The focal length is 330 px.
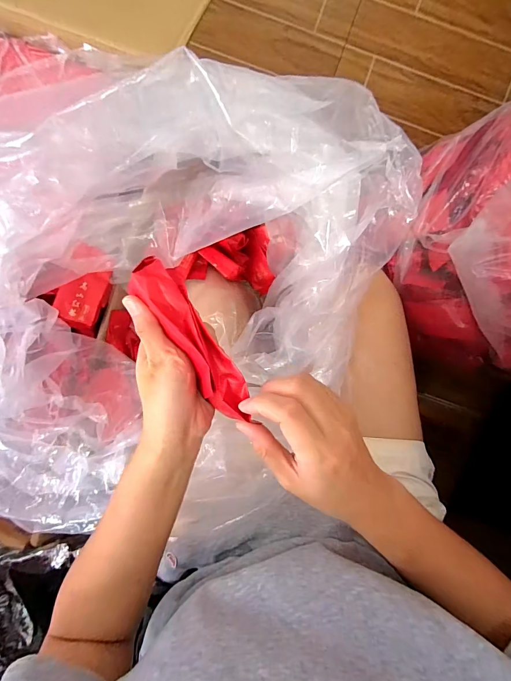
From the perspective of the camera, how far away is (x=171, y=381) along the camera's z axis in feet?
0.820

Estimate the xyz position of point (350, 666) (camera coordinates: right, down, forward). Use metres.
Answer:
(0.060, 0.205, 0.209)

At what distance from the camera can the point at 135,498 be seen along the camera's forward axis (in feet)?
0.855

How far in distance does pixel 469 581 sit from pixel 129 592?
0.283 m

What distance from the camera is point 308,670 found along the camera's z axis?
207mm

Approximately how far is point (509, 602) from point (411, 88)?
1173mm

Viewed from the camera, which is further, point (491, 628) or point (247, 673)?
point (491, 628)

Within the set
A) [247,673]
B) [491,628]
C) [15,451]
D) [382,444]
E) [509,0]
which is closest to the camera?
[247,673]

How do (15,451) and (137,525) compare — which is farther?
(15,451)

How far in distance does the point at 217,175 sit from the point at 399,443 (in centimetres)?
38.8

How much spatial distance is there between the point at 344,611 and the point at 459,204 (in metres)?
0.448

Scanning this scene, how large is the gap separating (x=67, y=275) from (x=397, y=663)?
0.501 m

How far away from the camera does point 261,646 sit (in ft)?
0.738

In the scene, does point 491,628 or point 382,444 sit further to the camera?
point 382,444

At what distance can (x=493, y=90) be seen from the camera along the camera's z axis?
98.6 cm

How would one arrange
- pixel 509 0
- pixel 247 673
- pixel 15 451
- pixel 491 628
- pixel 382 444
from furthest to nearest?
pixel 509 0
pixel 382 444
pixel 15 451
pixel 491 628
pixel 247 673

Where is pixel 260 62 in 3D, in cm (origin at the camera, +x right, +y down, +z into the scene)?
(1.6, -82.4, 98.4)

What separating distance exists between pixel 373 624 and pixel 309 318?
0.266 m

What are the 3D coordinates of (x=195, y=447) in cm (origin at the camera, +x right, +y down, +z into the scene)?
(-4.9, 8.7, 26.9)

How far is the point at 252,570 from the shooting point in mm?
279

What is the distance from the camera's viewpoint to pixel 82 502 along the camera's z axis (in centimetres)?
34.3

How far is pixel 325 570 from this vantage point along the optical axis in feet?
0.884

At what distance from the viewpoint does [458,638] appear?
0.701 ft
